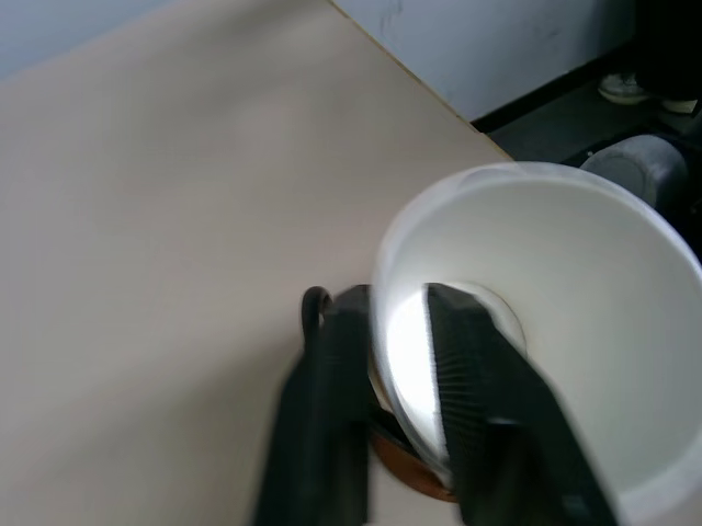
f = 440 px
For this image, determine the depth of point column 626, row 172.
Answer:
Roughly 39.2 cm
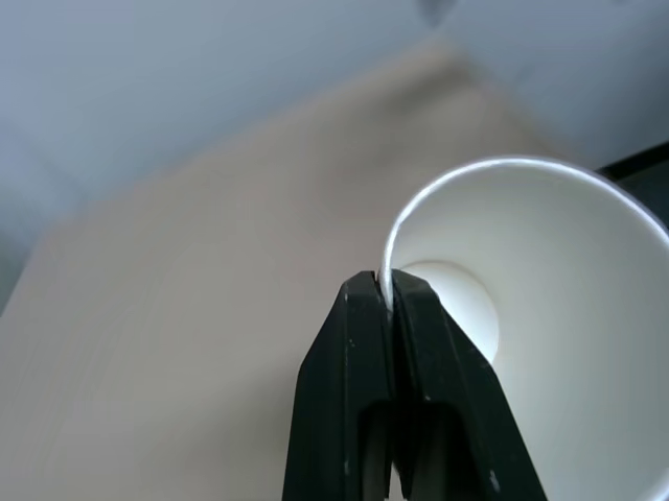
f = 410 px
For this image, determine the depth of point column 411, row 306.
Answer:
Roughly 7.2 cm
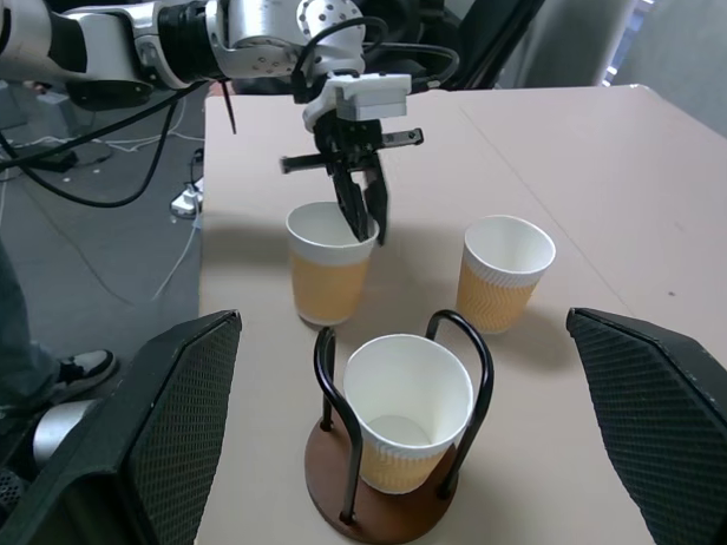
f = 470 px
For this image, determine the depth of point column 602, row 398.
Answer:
Roughly 9.1 cm
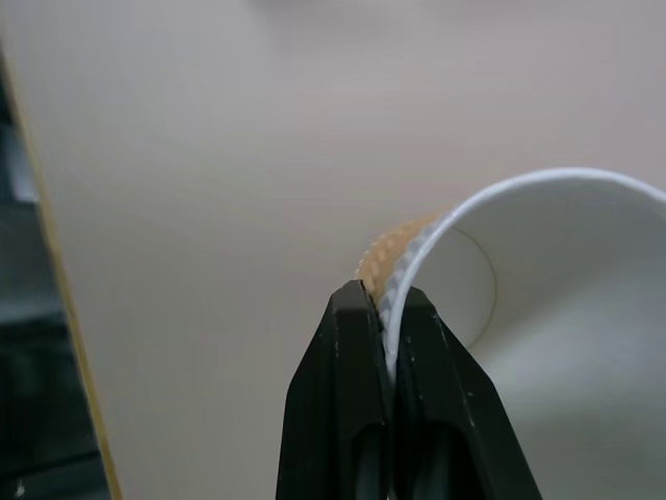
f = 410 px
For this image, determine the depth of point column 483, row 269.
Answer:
Roughly 14.4 cm
